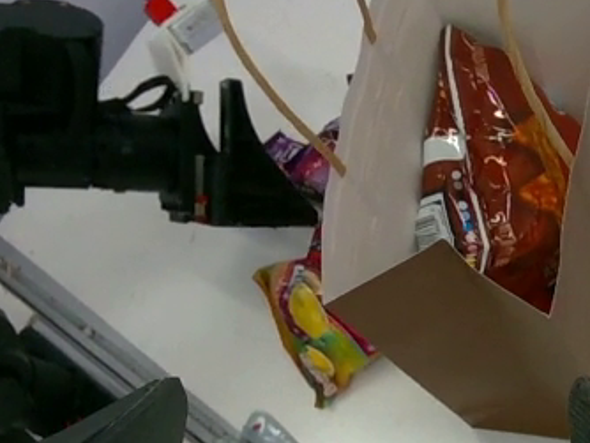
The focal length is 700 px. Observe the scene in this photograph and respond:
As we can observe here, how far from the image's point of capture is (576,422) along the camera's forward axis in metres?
0.133

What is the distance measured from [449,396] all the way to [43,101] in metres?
0.307

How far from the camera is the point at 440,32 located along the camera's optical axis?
386mm

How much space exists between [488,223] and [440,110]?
2.72 inches

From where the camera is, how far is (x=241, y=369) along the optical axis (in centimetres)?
60.3

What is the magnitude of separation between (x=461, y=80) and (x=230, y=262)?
33.8cm

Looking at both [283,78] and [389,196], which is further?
[283,78]

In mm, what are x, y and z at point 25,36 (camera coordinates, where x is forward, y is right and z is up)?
(434, -154, 106)

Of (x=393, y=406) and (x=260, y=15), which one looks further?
(x=260, y=15)

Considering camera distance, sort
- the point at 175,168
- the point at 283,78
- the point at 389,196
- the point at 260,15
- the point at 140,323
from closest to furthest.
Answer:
the point at 389,196
the point at 175,168
the point at 140,323
the point at 283,78
the point at 260,15

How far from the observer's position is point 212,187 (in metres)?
0.500

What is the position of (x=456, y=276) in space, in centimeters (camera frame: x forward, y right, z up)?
(26.2, 6.2, -2.1)

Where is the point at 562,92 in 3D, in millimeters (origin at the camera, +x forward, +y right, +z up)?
(395, 155, 75)

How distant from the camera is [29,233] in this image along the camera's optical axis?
0.812 meters

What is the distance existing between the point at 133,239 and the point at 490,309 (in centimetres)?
52.0

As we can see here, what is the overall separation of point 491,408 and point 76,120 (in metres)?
0.321

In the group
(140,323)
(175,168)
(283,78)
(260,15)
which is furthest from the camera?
(260,15)

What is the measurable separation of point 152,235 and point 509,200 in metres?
0.442

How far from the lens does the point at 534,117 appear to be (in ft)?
1.215

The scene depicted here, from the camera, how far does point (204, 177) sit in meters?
0.503

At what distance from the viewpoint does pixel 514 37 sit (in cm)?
37.6

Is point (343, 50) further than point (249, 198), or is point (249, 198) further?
point (343, 50)

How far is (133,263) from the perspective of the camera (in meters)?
0.718
